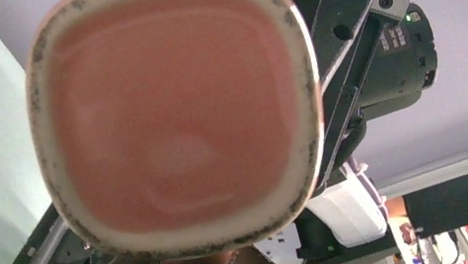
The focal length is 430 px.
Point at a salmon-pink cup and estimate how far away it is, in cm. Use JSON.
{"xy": [173, 87], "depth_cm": 7.9}
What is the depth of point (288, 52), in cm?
7.6
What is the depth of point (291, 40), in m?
0.08
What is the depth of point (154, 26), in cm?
7.5
